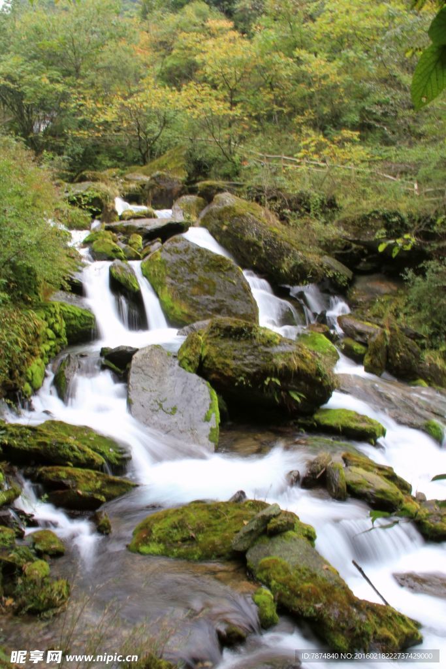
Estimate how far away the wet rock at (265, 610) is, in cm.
348.4
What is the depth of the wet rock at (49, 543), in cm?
400.0
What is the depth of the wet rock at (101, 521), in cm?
450.8
